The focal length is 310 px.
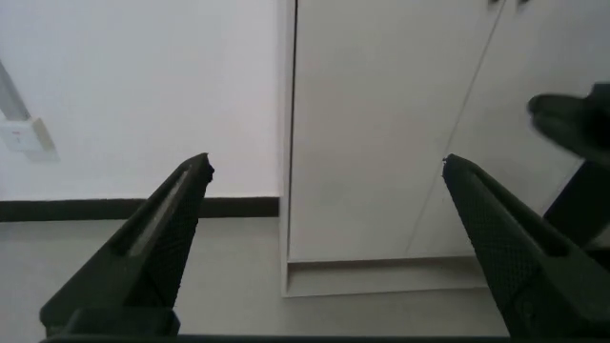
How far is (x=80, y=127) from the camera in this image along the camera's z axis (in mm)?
654

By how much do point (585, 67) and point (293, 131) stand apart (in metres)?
0.400

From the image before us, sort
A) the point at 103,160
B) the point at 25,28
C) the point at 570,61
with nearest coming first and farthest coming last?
the point at 570,61 → the point at 25,28 → the point at 103,160

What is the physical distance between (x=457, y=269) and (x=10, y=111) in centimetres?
101.9

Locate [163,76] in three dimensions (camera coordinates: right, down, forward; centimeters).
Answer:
(-27.9, -19.7, 61.3)

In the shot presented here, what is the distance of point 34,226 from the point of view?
76.3cm

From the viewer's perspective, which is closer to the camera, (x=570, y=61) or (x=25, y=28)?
(x=570, y=61)

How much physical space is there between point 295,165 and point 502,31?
30.9 cm

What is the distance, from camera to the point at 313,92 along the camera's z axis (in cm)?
38.7

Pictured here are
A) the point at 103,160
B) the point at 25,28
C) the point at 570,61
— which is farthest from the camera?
the point at 103,160

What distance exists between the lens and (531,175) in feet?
1.672

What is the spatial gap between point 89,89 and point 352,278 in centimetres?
67.7

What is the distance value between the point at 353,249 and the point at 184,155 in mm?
434

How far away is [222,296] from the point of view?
660 millimetres

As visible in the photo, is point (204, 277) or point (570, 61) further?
point (204, 277)

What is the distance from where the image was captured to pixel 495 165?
0.488m

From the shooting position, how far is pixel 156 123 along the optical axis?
0.666 meters

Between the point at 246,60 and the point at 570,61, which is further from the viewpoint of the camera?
the point at 246,60

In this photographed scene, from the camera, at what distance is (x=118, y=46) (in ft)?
1.888

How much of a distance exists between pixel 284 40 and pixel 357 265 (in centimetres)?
53.1

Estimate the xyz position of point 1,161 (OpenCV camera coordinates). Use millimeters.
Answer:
(-670, -31, 679)

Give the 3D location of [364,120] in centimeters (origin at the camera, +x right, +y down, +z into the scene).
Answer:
(8.2, -7.4, 41.8)

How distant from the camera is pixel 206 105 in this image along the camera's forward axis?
0.655 metres
